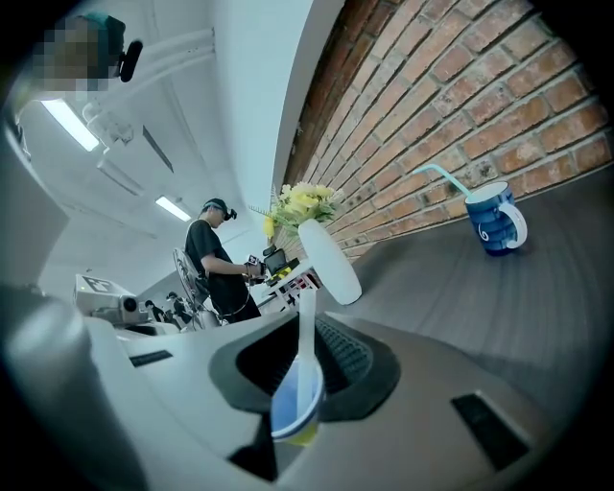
(1) What is the depth value of pixel (276,251) (feet)? Return JSON.
Solution: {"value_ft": 9.4}
(2) distance from camera to pixel (244,144) (feet)? Return JSON.
Solution: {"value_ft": 3.8}
(3) What's the z-distance of pixel (230,244) from the camera (feet)? Return JSON.
Solution: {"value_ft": 12.8}
